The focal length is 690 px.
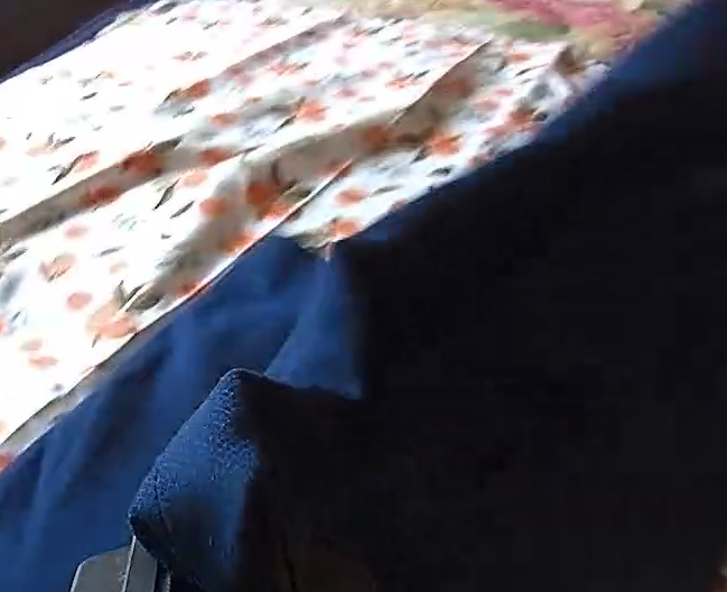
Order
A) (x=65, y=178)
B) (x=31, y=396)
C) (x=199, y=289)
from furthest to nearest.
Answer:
(x=65, y=178)
(x=199, y=289)
(x=31, y=396)

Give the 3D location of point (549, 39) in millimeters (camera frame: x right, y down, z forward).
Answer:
(243, -318, 811)

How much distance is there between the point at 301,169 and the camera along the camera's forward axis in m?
0.52

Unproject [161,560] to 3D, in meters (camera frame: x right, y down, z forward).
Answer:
(-0.026, 0.035, 0.085)

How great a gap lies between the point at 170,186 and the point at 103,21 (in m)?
0.59

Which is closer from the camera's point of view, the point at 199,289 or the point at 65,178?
the point at 199,289

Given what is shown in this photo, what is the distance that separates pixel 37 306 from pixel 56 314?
0.062ft

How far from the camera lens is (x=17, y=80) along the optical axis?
734mm

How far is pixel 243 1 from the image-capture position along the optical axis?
3.093 ft

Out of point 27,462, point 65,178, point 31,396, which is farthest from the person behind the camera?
point 65,178

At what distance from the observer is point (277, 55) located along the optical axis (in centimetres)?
73.5

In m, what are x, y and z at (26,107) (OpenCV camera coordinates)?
(-0.356, -0.210, 0.665)

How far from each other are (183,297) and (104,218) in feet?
0.39

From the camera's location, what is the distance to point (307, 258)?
16.08 inches

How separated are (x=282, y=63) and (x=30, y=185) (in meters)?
0.31

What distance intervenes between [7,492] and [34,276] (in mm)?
223

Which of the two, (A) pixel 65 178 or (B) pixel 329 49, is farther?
(B) pixel 329 49

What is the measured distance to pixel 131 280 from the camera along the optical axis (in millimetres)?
408

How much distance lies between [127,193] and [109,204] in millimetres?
19

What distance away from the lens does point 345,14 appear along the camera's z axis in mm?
873

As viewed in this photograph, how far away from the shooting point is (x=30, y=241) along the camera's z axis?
45.4 centimetres

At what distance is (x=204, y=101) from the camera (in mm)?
635

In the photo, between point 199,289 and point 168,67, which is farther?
point 168,67
